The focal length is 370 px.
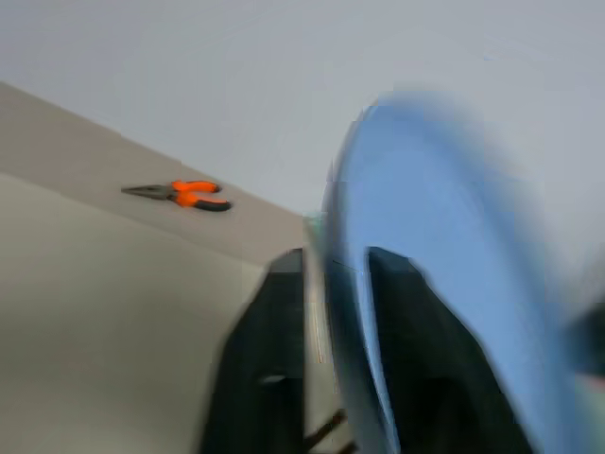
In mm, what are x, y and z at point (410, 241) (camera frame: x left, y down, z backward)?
(-49, 6, -169)

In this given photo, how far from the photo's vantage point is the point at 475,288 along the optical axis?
192 mm

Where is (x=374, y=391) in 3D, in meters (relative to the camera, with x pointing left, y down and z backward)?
(-0.015, 0.033, -0.076)

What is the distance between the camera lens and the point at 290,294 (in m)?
0.077

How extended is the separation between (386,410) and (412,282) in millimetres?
26

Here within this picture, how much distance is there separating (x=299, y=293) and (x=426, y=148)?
0.145 m

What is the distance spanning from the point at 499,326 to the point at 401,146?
0.352 feet

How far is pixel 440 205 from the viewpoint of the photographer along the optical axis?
0.191m

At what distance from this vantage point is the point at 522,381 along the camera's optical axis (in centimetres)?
18.2

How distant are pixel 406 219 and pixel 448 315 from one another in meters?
0.099

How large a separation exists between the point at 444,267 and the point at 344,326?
11.5cm

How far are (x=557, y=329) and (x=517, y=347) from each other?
0.032 metres

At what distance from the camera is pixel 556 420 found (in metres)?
0.181

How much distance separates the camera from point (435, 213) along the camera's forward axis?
7.39 inches

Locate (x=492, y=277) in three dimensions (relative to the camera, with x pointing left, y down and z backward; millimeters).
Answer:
(-102, 27, -200)

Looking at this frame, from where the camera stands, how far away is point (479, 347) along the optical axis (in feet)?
0.234

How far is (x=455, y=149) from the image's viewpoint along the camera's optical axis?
0.685ft

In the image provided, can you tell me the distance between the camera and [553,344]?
19.8 cm
